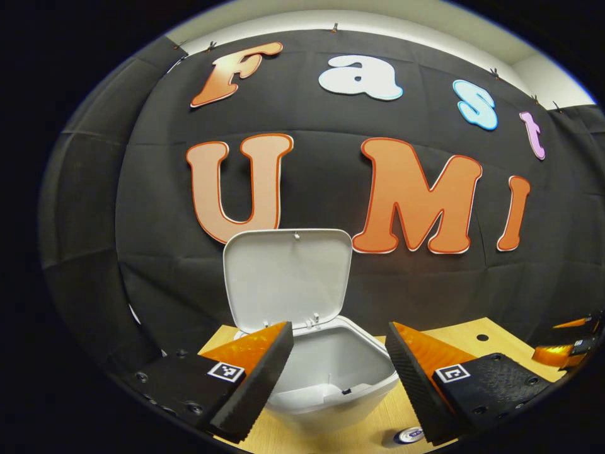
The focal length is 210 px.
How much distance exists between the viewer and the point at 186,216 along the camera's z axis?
50.9 cm

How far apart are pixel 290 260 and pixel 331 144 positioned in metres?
0.323

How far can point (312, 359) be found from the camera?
0.355 metres

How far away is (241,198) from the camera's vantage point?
1.589 feet

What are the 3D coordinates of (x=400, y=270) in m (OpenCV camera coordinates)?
(0.263, 0.134, 0.491)

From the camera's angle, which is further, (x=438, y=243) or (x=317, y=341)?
(x=438, y=243)

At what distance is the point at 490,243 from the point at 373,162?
499 mm

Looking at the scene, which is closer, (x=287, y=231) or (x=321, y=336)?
(x=287, y=231)

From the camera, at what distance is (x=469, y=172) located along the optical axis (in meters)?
0.404

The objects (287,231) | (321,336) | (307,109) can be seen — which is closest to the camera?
(287,231)

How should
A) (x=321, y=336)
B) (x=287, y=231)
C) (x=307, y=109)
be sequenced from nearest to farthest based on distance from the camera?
1. (x=287, y=231)
2. (x=321, y=336)
3. (x=307, y=109)

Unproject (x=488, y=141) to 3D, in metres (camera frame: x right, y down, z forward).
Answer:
(0.578, -0.334, 0.385)

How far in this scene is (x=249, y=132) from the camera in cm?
45.4

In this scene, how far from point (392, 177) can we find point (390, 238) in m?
0.171

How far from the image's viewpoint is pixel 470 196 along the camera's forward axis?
1.362ft

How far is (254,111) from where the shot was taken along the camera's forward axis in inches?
17.51

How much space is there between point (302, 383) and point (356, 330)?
26.2 cm

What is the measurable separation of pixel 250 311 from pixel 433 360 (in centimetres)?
27.7

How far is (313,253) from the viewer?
12.15 inches

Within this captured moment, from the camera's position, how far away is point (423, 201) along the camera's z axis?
436 millimetres

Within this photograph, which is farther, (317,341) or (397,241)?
(397,241)

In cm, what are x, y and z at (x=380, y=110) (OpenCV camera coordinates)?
(18.5, -35.0, 41.7)
